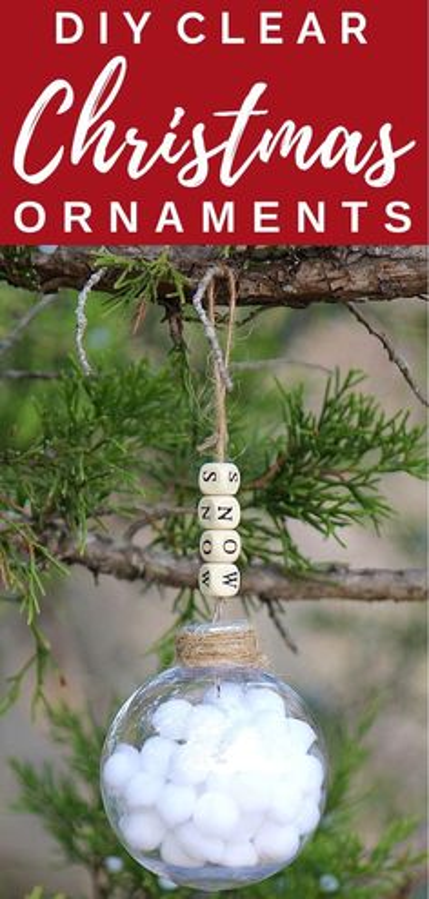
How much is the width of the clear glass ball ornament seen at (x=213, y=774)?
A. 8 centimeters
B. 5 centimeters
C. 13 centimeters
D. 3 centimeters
A
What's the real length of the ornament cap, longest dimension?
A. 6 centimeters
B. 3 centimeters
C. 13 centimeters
B
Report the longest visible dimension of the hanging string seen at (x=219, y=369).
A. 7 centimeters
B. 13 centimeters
B
